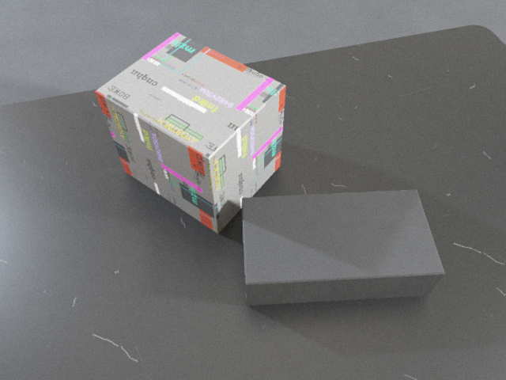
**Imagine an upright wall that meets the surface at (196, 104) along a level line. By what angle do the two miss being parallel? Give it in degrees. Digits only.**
90

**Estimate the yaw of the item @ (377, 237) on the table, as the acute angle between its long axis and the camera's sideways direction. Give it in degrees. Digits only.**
3

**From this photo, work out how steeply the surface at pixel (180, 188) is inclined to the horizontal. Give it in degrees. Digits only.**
90

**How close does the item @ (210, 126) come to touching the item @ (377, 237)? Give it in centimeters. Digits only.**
0.8

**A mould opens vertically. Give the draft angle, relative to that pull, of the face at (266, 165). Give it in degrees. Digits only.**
0

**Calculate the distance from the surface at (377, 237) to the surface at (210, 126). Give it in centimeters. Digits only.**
11.6

